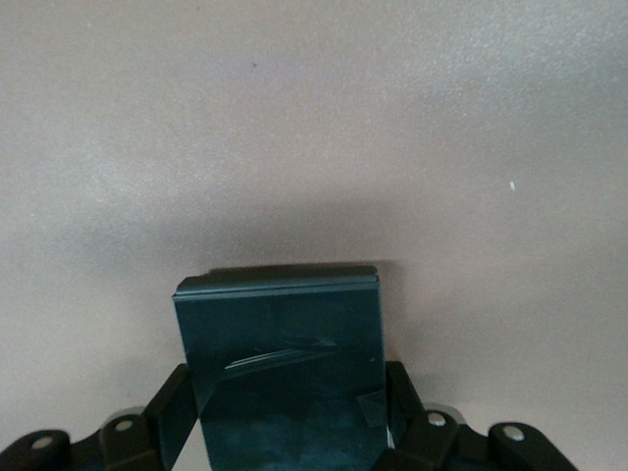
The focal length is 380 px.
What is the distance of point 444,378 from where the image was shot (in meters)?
0.144

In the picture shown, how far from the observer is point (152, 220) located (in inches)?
5.73

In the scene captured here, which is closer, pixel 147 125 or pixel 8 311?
pixel 147 125

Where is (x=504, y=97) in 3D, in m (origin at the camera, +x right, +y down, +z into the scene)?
(0.060, -0.044, 0.119)

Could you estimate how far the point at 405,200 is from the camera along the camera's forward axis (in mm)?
131

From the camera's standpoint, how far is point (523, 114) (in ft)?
0.392

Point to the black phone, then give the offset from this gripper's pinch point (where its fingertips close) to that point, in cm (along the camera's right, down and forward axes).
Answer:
[279, 354], offset (-0.2, -1.8, -2.8)

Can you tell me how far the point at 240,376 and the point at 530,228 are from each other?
0.375 ft

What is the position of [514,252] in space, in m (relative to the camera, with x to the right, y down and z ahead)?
(0.068, 0.005, 0.130)

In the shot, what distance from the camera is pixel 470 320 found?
13.8 cm

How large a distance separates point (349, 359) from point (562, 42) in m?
0.122

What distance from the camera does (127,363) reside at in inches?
6.41

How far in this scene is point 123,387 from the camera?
0.544 feet

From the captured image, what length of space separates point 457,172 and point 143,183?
0.113m

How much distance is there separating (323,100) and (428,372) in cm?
10.7

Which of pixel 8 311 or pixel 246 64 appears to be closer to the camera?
pixel 246 64

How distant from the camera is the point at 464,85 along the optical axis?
120mm
